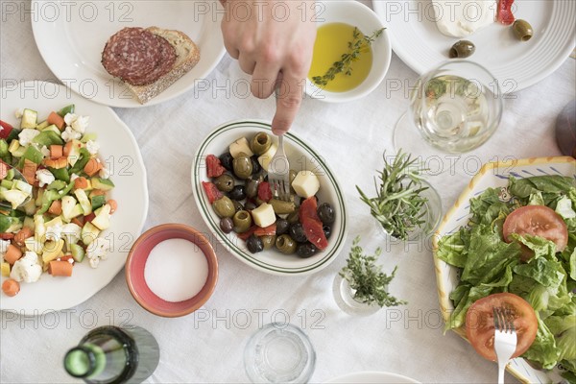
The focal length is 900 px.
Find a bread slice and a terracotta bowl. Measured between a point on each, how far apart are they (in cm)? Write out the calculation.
Bread slice: pixel (179, 68), depth ≈ 100.1 cm
Terracotta bowl: pixel (140, 263), depth ≈ 97.3 cm
Difference in the image plane ≈ 21.8 cm
Depth difference = 100.1 − 97.3 = 2.8 cm
Total distance = √(difference in the image plane² + depth difference²) = √(21.8² + 2.8²) = 22.0 cm
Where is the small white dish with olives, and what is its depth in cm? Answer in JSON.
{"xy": [259, 209], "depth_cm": 97.3}
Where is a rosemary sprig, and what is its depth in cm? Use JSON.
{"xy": [397, 197], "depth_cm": 94.9}
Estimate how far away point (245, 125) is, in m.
0.987
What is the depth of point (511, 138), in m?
1.044
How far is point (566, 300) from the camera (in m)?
0.948
